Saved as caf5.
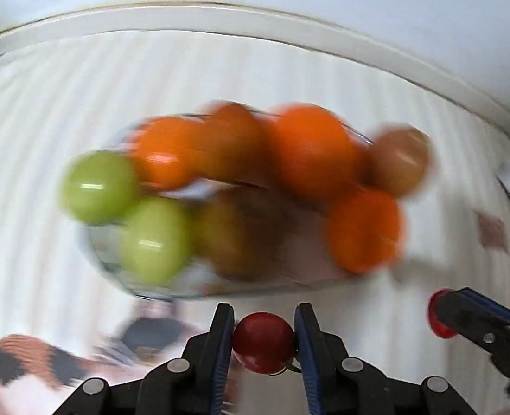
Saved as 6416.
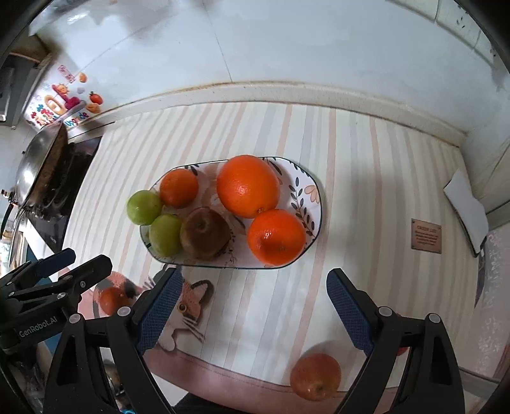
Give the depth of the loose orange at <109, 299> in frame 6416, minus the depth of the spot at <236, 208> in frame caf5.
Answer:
2 inches
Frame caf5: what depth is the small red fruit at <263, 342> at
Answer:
4 inches
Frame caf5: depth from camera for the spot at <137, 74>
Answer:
12 inches
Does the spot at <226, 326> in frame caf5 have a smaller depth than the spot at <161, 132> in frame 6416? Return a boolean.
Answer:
true
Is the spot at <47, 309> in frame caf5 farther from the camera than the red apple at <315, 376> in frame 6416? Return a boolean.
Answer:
true
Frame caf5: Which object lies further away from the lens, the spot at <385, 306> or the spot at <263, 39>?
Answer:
the spot at <263, 39>
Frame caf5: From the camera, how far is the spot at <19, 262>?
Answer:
8 inches
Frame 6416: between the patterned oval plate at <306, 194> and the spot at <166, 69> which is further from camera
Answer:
the spot at <166, 69>
